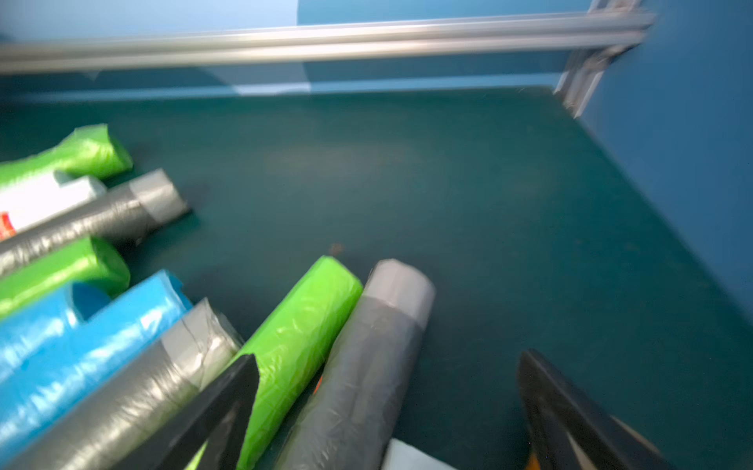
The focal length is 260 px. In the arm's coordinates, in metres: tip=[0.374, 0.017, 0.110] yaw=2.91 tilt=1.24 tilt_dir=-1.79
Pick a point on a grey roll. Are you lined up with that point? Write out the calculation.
Grey roll: pixel (341, 433)
Where the gripper would land if lowered straight down: (389, 414)
Offset right in the image ≈ -0.023 m
Offset up in the image ≈ -0.008 m
Image right, in the arm's axes = (cos(yaw), sin(yaw)) = (cos(2.91), sin(2.91)) = (-0.973, 0.230)
Image up, in the arm's axes = (-sin(yaw), cos(yaw)) = (-0.230, -0.973)
Move = offset right × image right + offset up × image up = -0.023 × (-0.973, 0.230) + (-0.008) × (-0.230, -0.973) = (0.024, 0.002) m
New position = tip + move = (0.374, 0.017) + (0.024, 0.002) = (0.398, 0.019) m
Length of the move = √(0.024² + 0.002²) = 0.024 m
Lined up (within 0.02 m)? 0.024 ≥ 0.02, so no
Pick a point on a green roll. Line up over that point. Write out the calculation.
Green roll: pixel (87, 261)
Where the gripper would land if lowered straight down: (389, 414)
Offset right in the image ≈ -0.228 m
Offset up in the image ≈ 0.090 m
Image right, in the arm's axes = (cos(yaw), sin(yaw)) = (cos(2.91), sin(2.91)) = (-0.973, 0.230)
Image up, in the arm's axes = (-sin(yaw), cos(yaw)) = (-0.230, -0.973)
Move = offset right × image right + offset up × image up = -0.228 × (-0.973, 0.230) + 0.090 × (-0.230, -0.973) = (0.201, -0.140) m
New position = tip + move = (0.374, 0.017) + (0.201, -0.140) = (0.575, -0.123) m
Length of the move = √(0.201² + (-0.140)²) = 0.245 m
Lined up before moving (within 0.02 m)? 0.245 ≥ 0.02, so no
